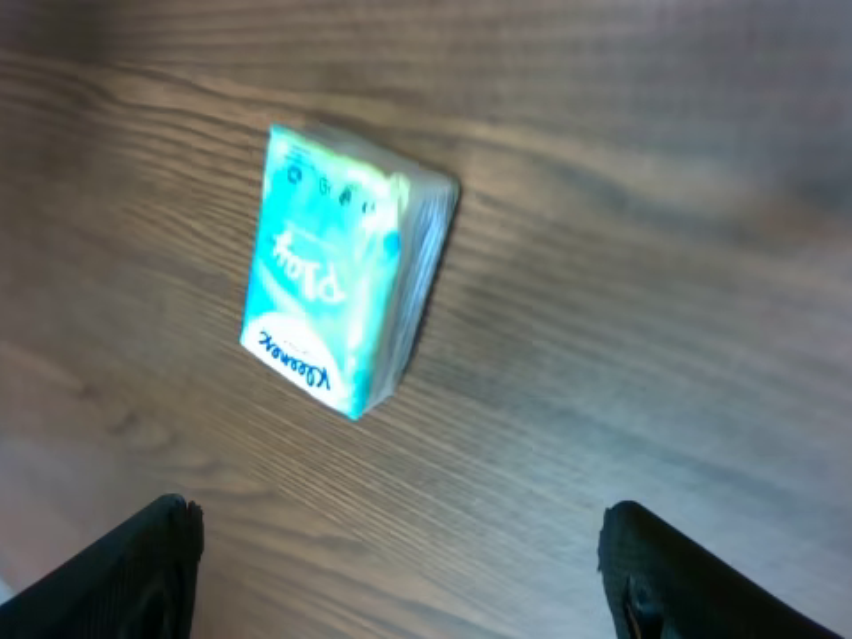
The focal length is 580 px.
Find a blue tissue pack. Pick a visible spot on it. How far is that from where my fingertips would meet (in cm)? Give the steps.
Where the fingertips would meet: pixel (412, 528), depth ≈ 9.5 cm
Blue tissue pack: pixel (357, 206), depth ≈ 14.9 cm
Forward = object depth - fingertip depth = 14.9 - 9.5 = 5.4 cm
Right of the fingertips ≈ -1.4 cm
Down from the fingertips ≈ -6.3 cm
Total distance = √(forward² + right² + down²) = √(5.4² + (-1.4)² + (-6.3)²) = 8.4 cm
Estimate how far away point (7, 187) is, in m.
0.29
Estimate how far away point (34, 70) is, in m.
0.25
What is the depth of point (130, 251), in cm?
25.3
